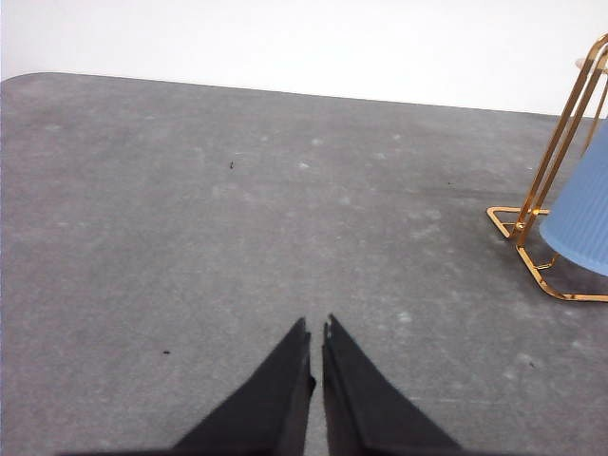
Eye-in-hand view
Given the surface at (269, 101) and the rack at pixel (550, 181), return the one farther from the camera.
the surface at (269, 101)

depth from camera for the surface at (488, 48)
666 mm

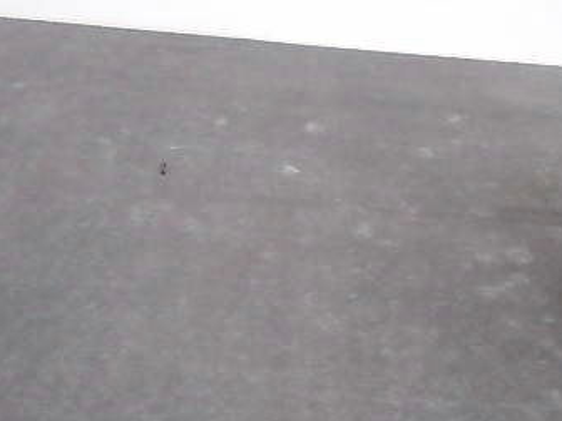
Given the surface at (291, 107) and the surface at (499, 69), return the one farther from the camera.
the surface at (499, 69)

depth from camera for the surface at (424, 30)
708 mm

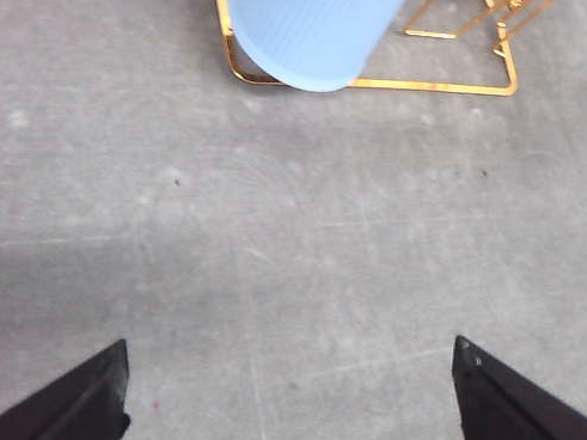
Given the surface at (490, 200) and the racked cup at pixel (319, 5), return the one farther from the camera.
the surface at (490, 200)

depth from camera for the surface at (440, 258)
343 mm

